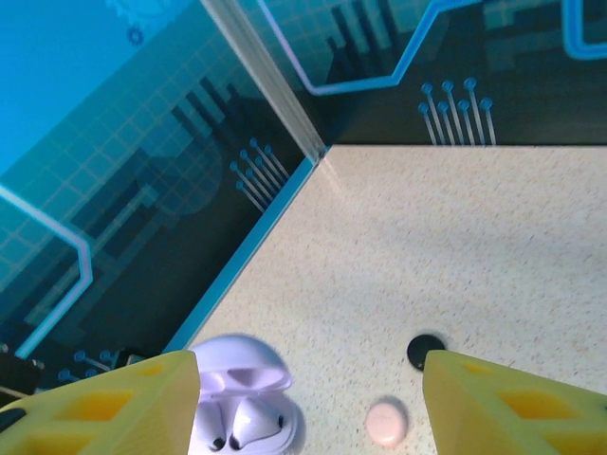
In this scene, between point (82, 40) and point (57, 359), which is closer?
point (82, 40)

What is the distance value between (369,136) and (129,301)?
596 mm

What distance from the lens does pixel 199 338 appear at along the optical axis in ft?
2.339

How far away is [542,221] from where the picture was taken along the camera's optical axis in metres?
0.513

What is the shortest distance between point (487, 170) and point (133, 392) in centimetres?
65.8

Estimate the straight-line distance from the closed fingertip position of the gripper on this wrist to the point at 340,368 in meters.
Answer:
0.466

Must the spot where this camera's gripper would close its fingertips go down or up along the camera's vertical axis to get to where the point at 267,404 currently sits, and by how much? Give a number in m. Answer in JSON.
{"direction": "down", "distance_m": 0.026}

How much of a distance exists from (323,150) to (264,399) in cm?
85.7

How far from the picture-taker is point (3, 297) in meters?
0.564

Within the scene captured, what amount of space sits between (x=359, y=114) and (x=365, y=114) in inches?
0.56

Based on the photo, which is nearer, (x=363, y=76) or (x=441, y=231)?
(x=441, y=231)

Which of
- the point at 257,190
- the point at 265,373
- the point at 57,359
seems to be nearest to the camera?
the point at 265,373

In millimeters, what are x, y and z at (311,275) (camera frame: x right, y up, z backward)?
(12, -79, -670)

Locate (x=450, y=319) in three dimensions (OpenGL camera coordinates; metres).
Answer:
(0.194, -0.118, -0.491)

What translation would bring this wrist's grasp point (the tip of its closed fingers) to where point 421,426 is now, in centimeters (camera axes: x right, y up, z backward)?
(13.5, -19.3, -33.6)

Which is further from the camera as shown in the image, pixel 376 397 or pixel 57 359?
pixel 57 359

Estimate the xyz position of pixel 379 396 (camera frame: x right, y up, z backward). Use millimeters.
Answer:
(96, -212, -474)

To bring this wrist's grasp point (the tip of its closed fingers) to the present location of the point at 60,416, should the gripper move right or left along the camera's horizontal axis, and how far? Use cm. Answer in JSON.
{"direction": "left", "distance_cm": 4.4}

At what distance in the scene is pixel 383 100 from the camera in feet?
2.337

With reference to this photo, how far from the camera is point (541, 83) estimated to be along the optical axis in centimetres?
52.1

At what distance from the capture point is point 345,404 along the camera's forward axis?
0.490 metres

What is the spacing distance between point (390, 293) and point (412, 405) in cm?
16.5

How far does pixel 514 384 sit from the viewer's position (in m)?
0.071

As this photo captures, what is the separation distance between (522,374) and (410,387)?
17.01 inches

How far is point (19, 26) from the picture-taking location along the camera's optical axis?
52.7 cm

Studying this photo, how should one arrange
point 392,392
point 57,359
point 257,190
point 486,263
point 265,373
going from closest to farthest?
point 265,373 < point 392,392 < point 486,263 < point 57,359 < point 257,190

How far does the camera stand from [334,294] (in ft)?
2.023
